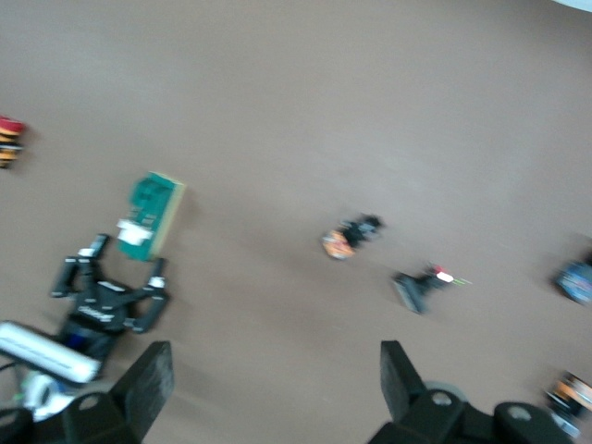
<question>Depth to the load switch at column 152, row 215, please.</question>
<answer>482 mm.</answer>
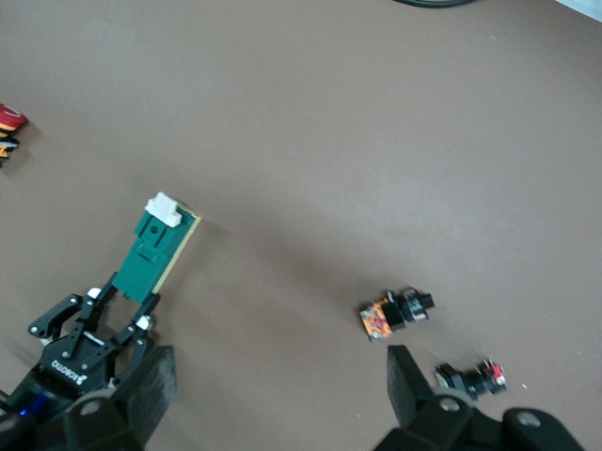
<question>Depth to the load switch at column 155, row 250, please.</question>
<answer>410 mm.</answer>
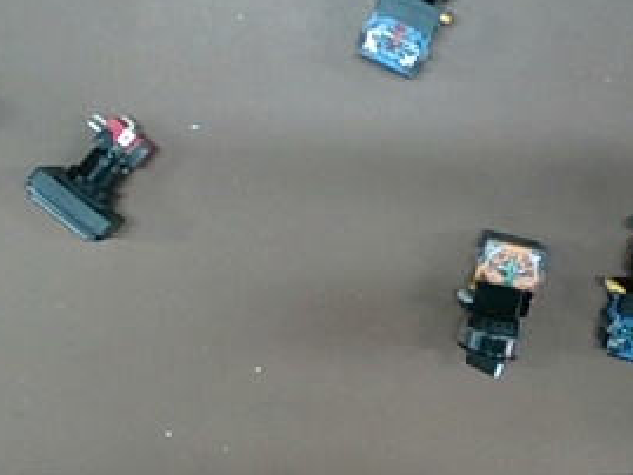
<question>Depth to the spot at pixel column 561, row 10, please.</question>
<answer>481 mm.</answer>
